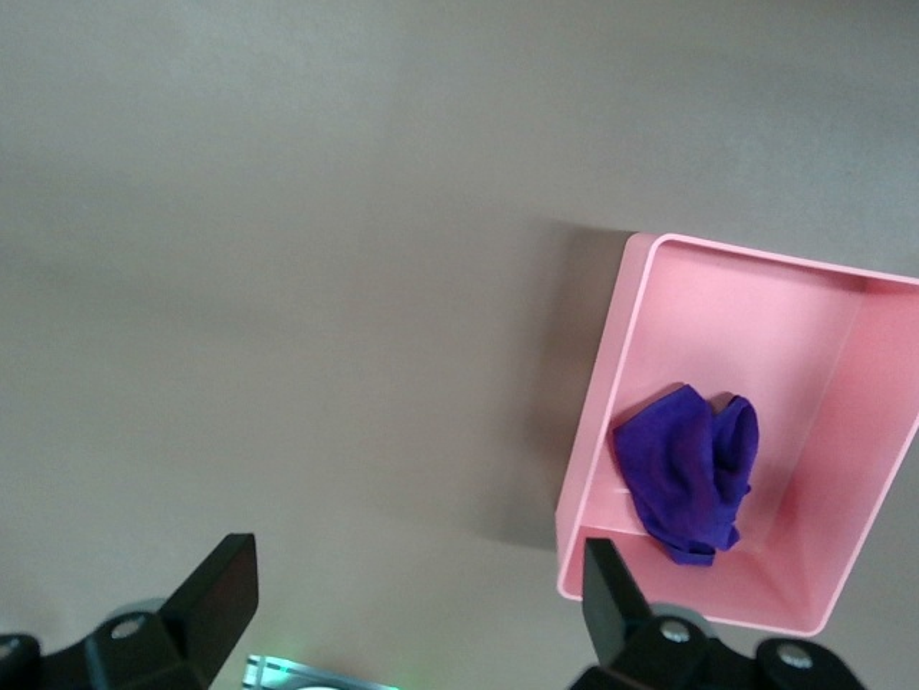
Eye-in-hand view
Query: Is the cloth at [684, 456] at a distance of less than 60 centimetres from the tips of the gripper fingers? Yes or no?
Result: yes
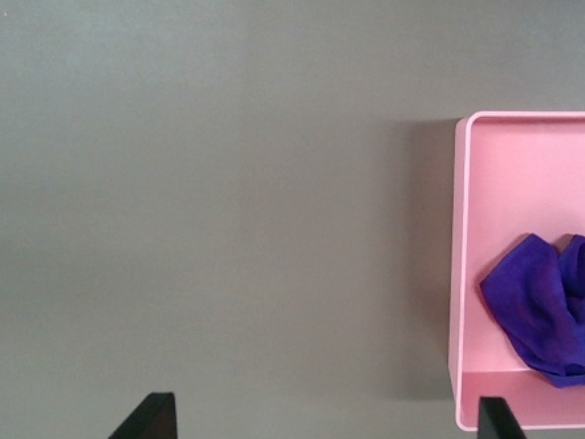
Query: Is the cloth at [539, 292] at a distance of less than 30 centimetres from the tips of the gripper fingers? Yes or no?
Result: no
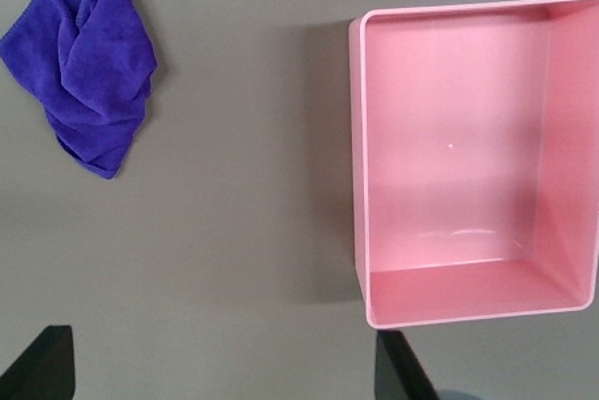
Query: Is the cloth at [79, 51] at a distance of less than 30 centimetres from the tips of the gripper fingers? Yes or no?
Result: no
